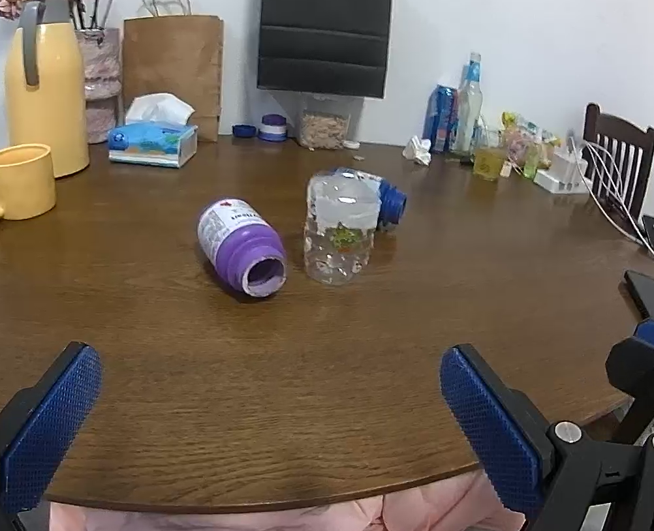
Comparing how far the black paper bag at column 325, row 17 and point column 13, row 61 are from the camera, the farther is the black paper bag at column 325, row 17.
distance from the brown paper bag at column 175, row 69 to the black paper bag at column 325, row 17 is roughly 31.3 centimeters
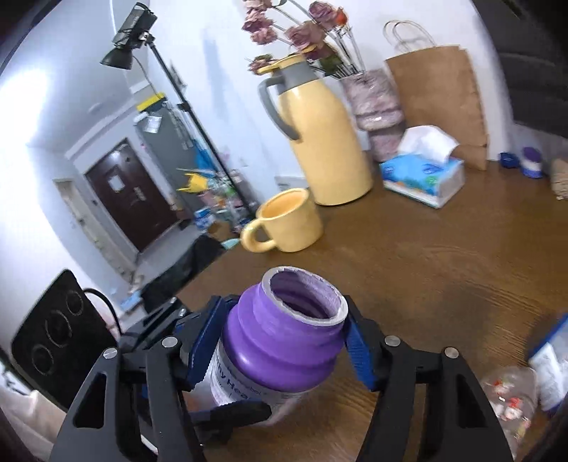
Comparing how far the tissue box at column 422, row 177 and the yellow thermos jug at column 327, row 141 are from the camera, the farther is the yellow thermos jug.
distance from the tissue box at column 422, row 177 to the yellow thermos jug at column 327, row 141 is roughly 17.6 centimeters
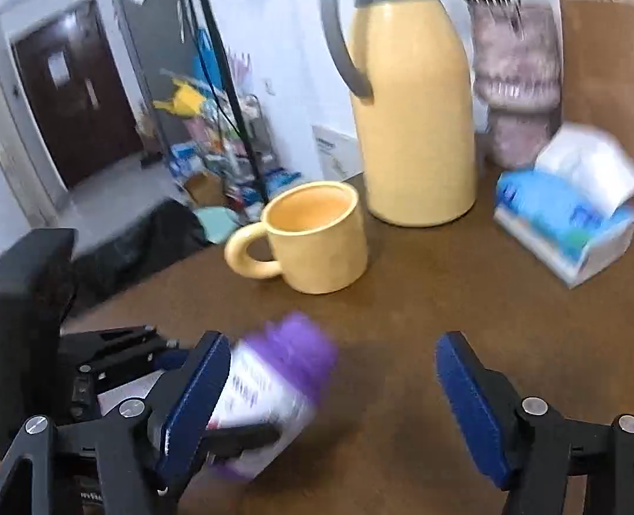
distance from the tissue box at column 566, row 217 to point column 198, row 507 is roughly 38.7 centimeters
